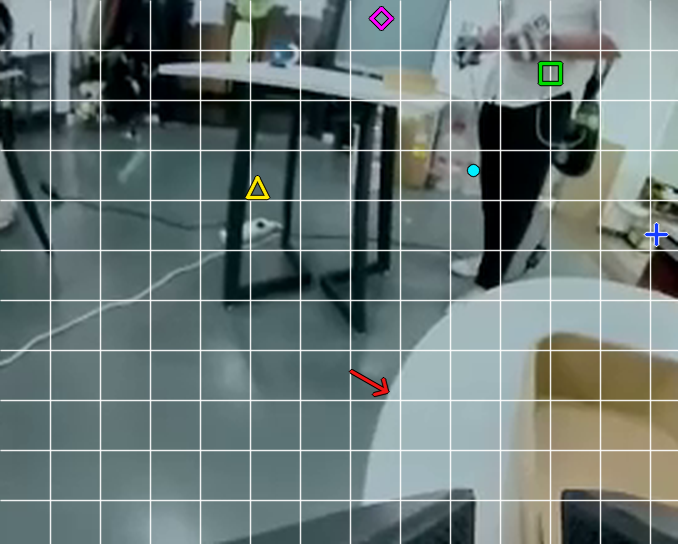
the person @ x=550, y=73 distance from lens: 98cm
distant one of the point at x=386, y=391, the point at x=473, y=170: the point at x=473, y=170
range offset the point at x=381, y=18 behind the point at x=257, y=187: 65cm
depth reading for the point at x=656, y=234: 293cm
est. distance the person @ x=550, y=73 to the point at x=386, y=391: 110cm
